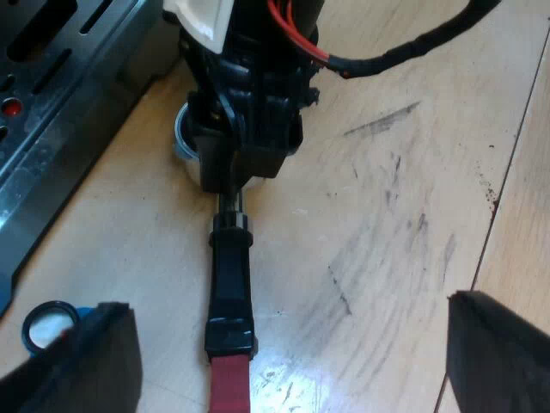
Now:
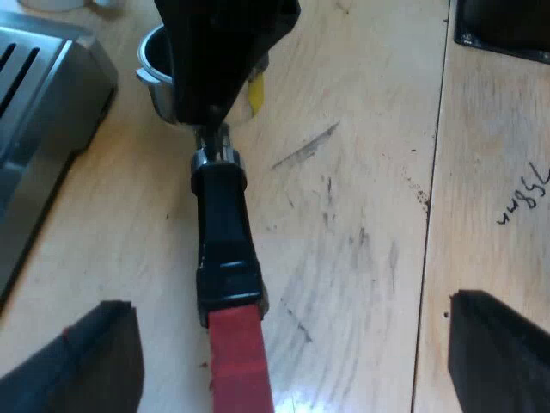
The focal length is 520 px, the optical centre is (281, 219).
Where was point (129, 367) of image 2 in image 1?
on the gripper
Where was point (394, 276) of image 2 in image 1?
[446, 269]
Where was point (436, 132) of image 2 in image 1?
[519, 132]
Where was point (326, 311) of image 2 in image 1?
[371, 288]
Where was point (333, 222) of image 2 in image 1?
[394, 202]
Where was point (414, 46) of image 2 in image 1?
[513, 38]
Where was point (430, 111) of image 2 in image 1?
[517, 109]
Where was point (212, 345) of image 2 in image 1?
moved
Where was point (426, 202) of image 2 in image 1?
[494, 202]
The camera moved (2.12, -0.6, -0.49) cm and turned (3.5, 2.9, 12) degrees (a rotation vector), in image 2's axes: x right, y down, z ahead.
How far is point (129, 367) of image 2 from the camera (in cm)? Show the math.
In image 1: it moves with the camera, so can't triangulate
Estimated depth ≈ 11.2 cm
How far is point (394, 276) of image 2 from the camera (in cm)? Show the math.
In image 1: (446, 269)
Lens distortion: small
With the camera's turn undone = (446, 269) rotated by (-3.5, -2.9, -12) degrees = (428, 268)
Parallax in x = 428 - 394 = 34 px
Pixels from centre = 428 - 281 = 147 px
Depth = (focal length × move right - pixels from centre × move ahead) / parallax = (520 × 2.12 - 147 × (-0.49)) / 34 = (1102.4 - (-72.03)) / 34 = 1174.43 / 34 = 34.5 cm
